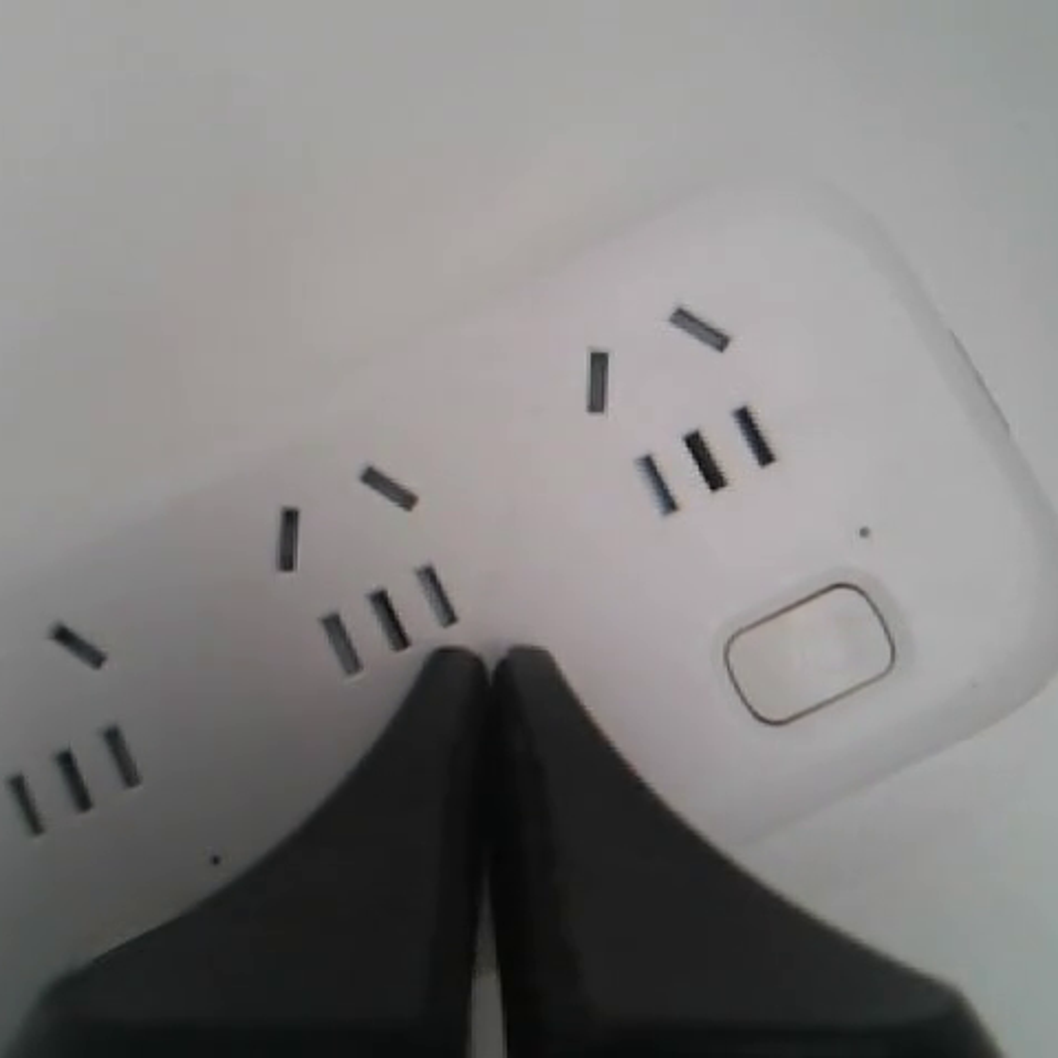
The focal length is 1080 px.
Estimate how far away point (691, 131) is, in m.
0.139
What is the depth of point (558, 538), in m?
0.128
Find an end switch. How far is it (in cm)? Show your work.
Position in the image: (810, 649)
Edge pixels: (735, 691), (884, 616)
Size in the image = √((884 − 735)² + (691 − 616)²) = 167 px
Physical size ≈ 1.9 cm
Depth = focal length × physical size / size in the image = 1080 × 1.9 / 167 = 12.3 cm
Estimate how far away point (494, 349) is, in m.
0.132
